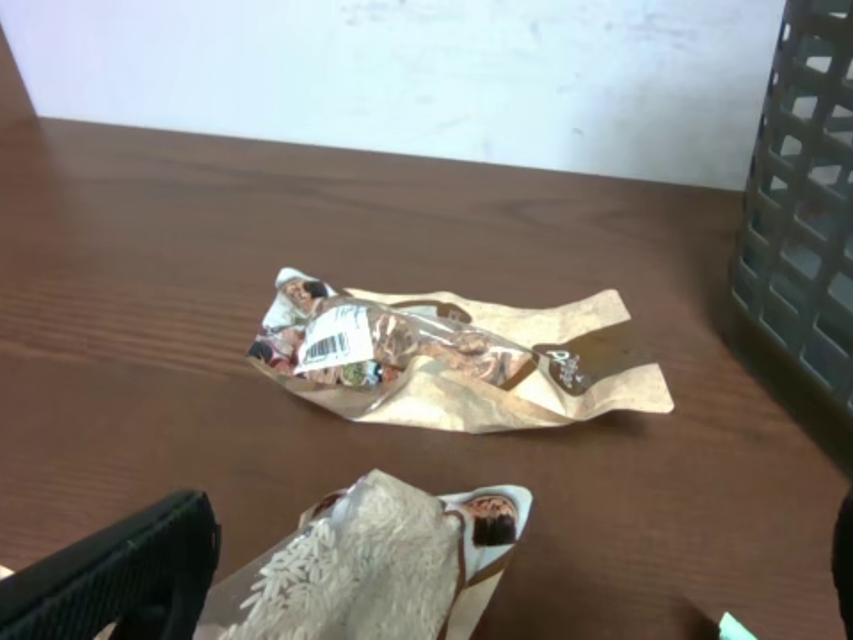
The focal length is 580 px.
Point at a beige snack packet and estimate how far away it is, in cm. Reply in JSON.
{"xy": [439, 361], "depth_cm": 30.1}
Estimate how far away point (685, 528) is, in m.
0.275
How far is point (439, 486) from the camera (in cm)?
28.4
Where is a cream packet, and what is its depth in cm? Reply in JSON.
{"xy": [384, 571], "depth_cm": 20.4}
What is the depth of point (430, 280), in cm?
42.6
